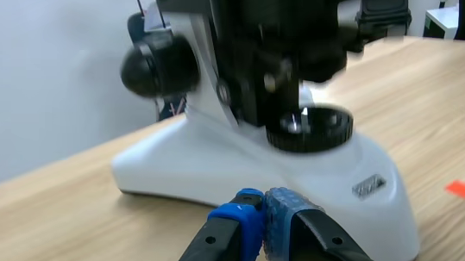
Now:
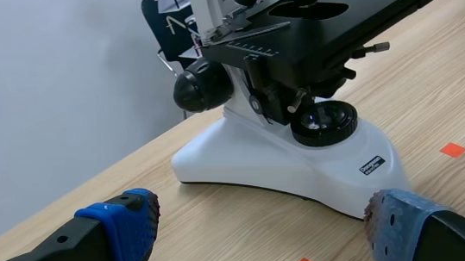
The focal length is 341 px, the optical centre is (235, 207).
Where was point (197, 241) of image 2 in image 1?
out of view
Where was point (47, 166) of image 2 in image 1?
out of view
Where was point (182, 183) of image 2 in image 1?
[122, 192]
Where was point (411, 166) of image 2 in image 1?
[410, 202]
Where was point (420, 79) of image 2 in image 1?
[415, 114]
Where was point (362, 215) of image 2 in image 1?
hidden
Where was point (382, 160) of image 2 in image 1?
[382, 182]
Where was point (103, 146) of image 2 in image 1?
[62, 159]
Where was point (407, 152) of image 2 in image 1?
[404, 185]
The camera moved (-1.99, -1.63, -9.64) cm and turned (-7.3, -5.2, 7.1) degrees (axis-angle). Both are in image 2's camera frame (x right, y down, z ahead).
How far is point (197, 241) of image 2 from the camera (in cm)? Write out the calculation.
In image 1: out of view, so can't triangulate
Depth by eye: about 39.4 cm
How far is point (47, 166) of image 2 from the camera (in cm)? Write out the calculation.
In image 1: out of view, so can't triangulate
Depth by eye: about 120.0 cm
